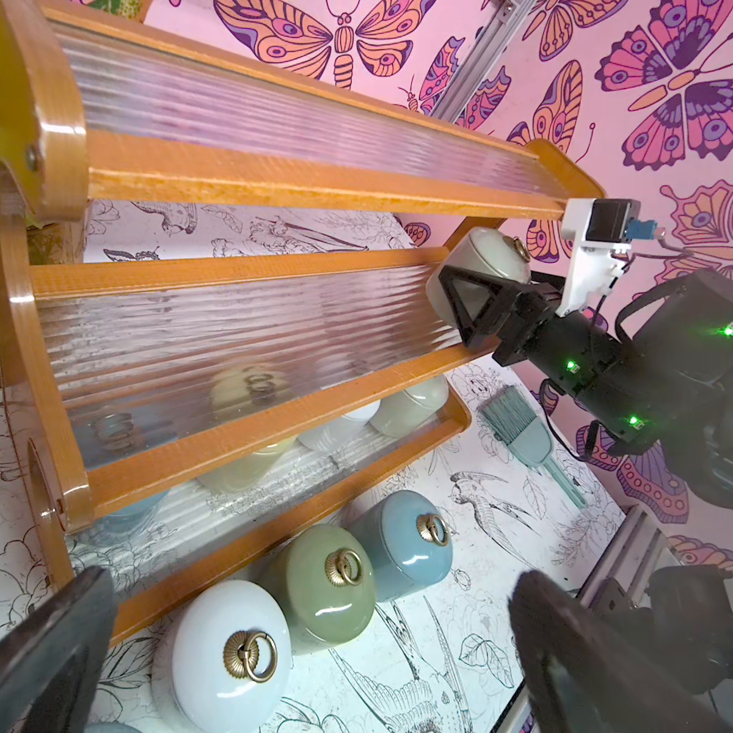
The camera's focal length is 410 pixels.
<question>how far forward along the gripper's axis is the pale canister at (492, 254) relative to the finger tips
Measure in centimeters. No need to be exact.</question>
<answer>Approximately 32 centimeters</answer>
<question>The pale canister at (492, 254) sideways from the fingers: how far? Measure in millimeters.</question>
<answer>165 millimeters right</answer>
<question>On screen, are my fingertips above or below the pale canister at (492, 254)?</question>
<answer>Below</answer>
